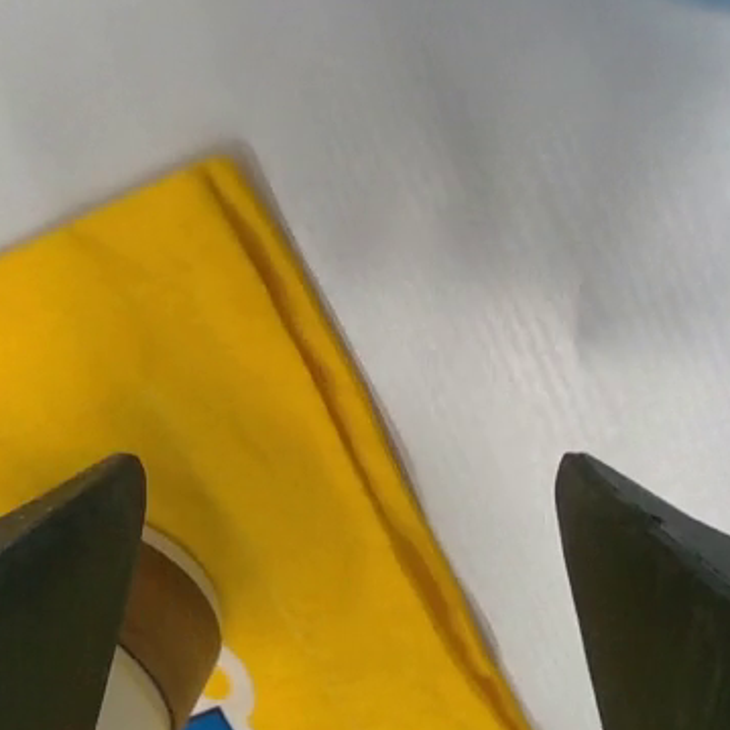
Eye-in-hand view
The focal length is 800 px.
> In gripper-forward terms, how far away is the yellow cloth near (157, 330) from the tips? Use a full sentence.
The forward distance from the fingertips along the gripper's axis to the yellow cloth near (157, 330) is 5.1 cm.
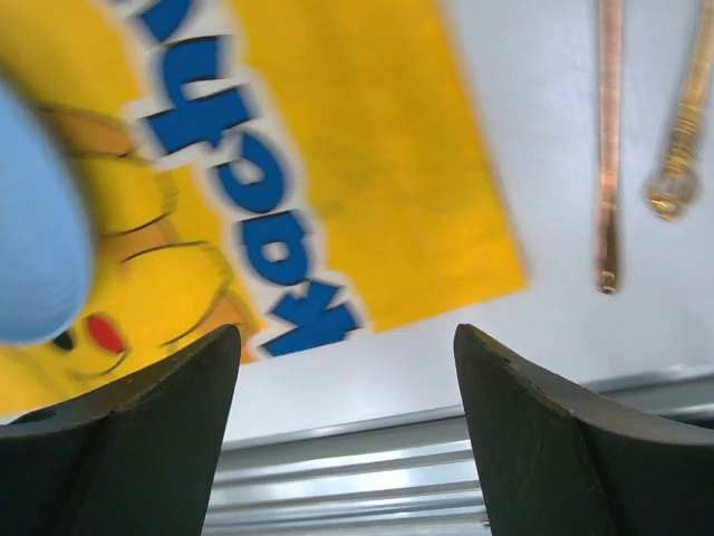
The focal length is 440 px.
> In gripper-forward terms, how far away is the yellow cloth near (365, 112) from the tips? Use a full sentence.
The forward distance from the fingertips along the gripper's axis to the yellow cloth near (365, 112) is 11.1 cm.
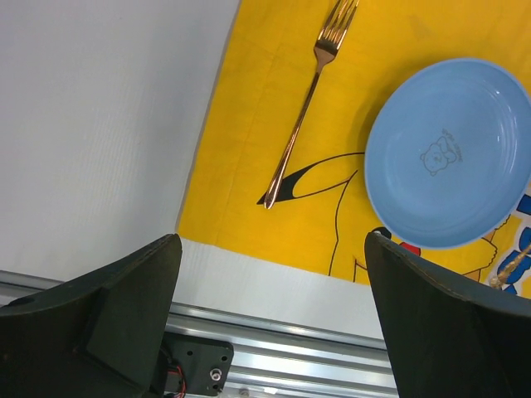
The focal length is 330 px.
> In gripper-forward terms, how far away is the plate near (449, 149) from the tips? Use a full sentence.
The forward distance from the fingertips along the gripper's axis to the plate near (449, 149) is 19.2 cm.
